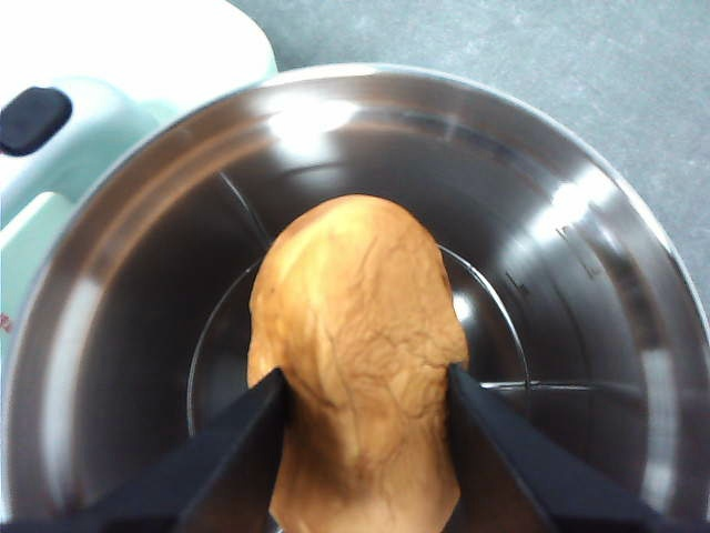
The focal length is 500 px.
From the camera, how far is point x=497, y=61?
Answer: 301 millimeters
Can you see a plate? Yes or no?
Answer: no
how far apart the orange-brown potato at pixel x=353, y=299 and point x=579, y=257
Answer: 68 millimeters
